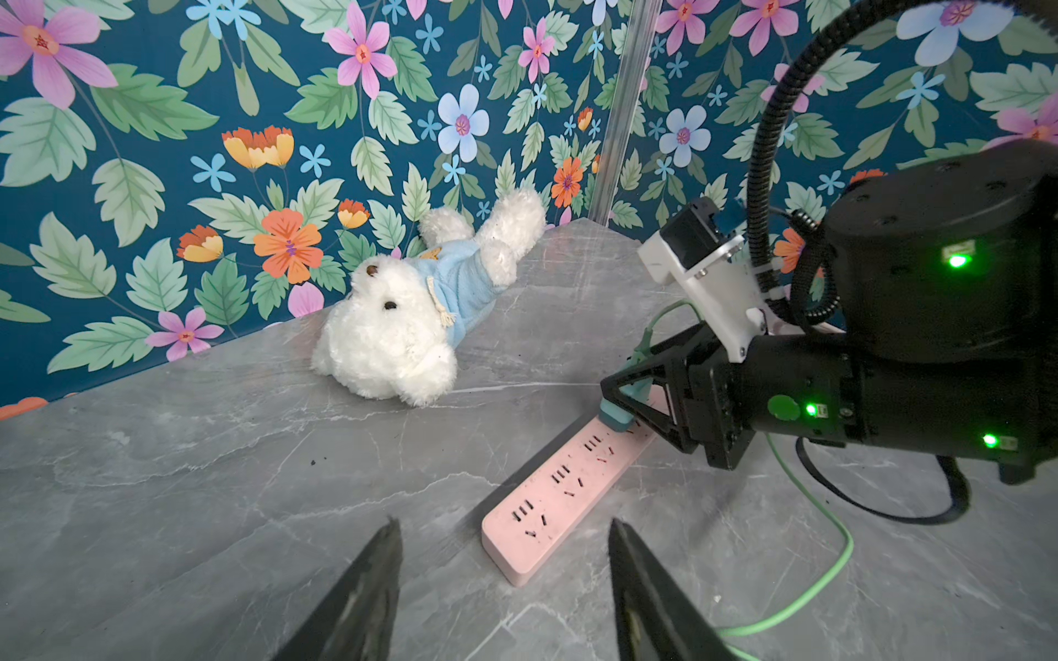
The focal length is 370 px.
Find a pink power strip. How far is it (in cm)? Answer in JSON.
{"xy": [530, 521], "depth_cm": 26.0}
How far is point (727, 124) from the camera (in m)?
0.580
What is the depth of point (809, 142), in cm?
52.0
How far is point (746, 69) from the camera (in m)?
0.542
